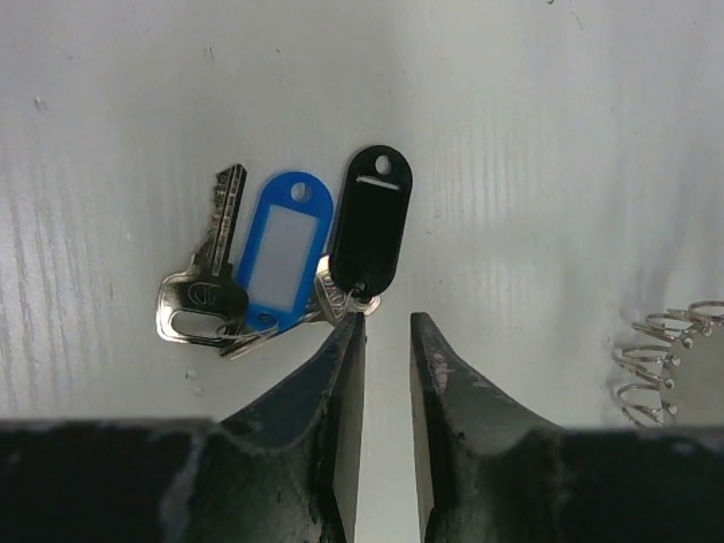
1. Distance of the keys seen at x=285, y=265 relative to the spot at pixel x=383, y=129, in centimeters? Leave out the unit.
5.2
2. Distance of the spot at pixel x=593, y=225 relative to the spot at pixel x=152, y=350, in centimeters? Leave out the unit.
16.4
3. Distance of the spot at pixel x=247, y=390 relative to the spot at pixel x=481, y=109, in centimeters? Leave out the unit.
11.9
4. Distance of the spot at pixel x=92, y=338 relative to the spot at pixel x=383, y=414, in centimeters? Leave out the unit.
9.3
5. From the camera, how far is the keys seen at x=285, y=265, in centimeters? Leave out the unit.
15.9
6. Find the depth of the spot at pixel x=593, y=225. (Unit: centimeters) Leave out the unit.
20.2
